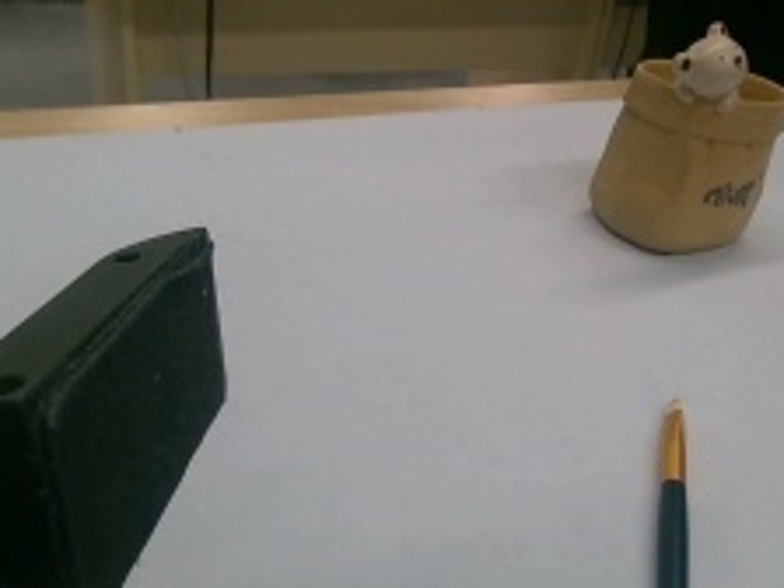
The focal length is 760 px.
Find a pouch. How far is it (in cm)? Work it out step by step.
Pixel: (687, 159)
Edge pixels: (651, 249), (734, 41)
Size in the image = sqrt((734 - 651)^2 + (249 - 41)^2) = 224 px
Real size ≈ 10.0 cm
Distance = focal length * real size / size in the image = 760 * 10.0 / 224 = 33.9 cm
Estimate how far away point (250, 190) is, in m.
0.365
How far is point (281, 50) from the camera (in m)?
1.660
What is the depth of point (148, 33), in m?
1.513
